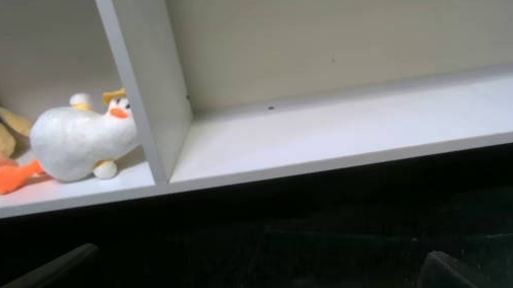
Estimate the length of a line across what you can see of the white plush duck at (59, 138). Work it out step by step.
Real size ≈ 7.6 cm
Edges: (55, 108), (66, 180)
Size in pixels = √((66 - 55)² + (180 - 108)²) = 73 px
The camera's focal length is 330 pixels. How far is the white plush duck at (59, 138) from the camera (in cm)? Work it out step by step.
Distance = focal length × real size / size in pixels = 330 × 7.6 / 73 = 34.4 cm
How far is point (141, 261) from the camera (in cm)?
35.9
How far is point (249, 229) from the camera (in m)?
0.373
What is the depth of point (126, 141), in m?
0.343
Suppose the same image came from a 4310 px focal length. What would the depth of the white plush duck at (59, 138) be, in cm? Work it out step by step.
Distance = focal length × real size / size in pixels = 4310 × 7.6 / 73 = 448.7 cm
